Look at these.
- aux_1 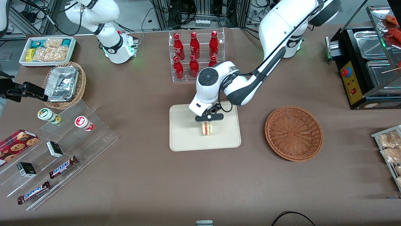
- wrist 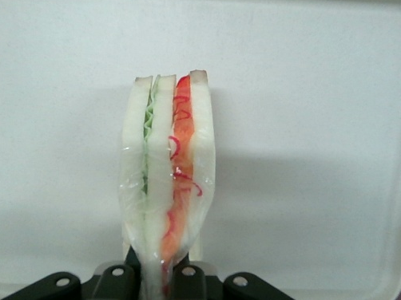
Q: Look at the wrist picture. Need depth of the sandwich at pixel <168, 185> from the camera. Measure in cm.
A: 12.8cm
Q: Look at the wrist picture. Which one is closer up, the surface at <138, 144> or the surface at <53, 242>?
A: the surface at <138, 144>
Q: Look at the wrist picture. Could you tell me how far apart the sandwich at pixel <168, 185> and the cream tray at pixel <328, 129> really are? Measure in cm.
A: 17.7cm
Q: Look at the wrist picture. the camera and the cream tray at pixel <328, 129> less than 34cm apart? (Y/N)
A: Y
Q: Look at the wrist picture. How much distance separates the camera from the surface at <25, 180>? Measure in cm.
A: 24.5cm
